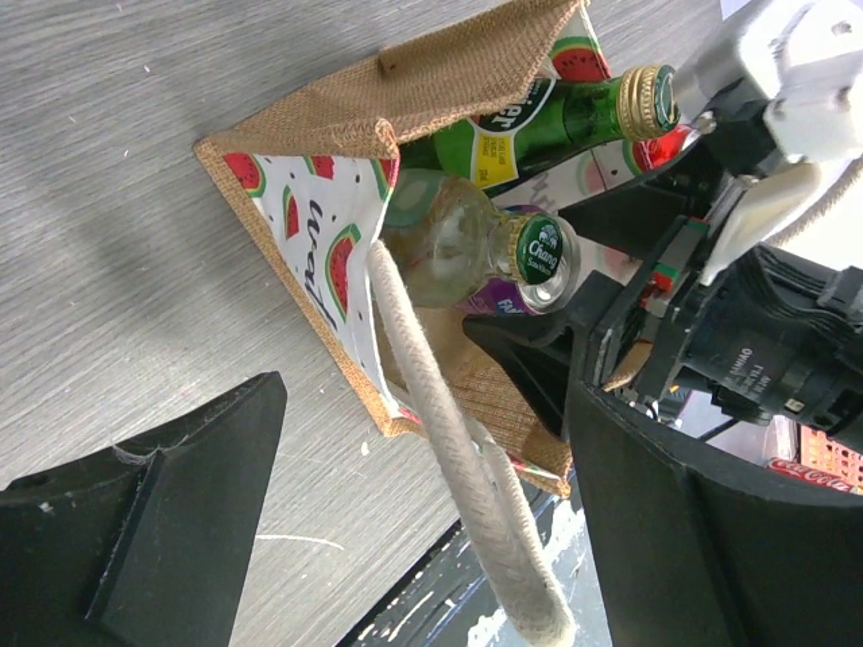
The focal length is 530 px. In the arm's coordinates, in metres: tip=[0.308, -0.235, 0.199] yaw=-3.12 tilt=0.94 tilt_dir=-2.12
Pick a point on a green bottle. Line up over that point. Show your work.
Green bottle: at (561, 120)
Where the gripper would land: (423, 386)
Gap right in the picture: about 0.097 m
Gap up in the picture: about 0.095 m
Picture right, in the arm's axes = (cos(yaw), sin(yaw)) = (cos(-3.12), sin(-3.12)) = (-1.000, -0.022)
Picture up, in the arm's axes = (-sin(yaw), cos(yaw)) = (0.022, -1.000)
Move = gap right * picture right + gap up * picture up = 0.097 * (-1.000, -0.022) + 0.095 * (0.022, -1.000) = (-0.095, -0.097) m
Target = tip + move = (0.308, -0.235) + (-0.095, -0.097) = (0.213, -0.332) m
Length of the move = sqrt((-0.095)^2 + (-0.097)^2) = 0.136 m
Lined up to begin with (within 0.02 m)? 0.136 >= 0.02, so no
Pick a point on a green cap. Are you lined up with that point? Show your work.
Green cap: at (537, 236)
Where the gripper would land: (423, 386)
Gap right in the picture: about 0.064 m
Gap up in the picture: about 0.045 m
Picture right, in the arm's axes = (cos(yaw), sin(yaw)) = (cos(-3.12), sin(-3.12)) = (-1.000, -0.022)
Picture up, in the arm's axes = (-sin(yaw), cos(yaw)) = (0.022, -1.000)
Move = gap right * picture right + gap up * picture up = 0.064 * (-1.000, -0.022) + 0.045 * (0.022, -1.000) = (-0.063, -0.046) m
Target = tip + move = (0.308, -0.235) + (-0.063, -0.046) = (0.245, -0.281) m
Length of the move = sqrt((-0.063)^2 + (-0.046)^2) = 0.078 m
Lined up (within 0.02 m)? 0.078 >= 0.02, so no
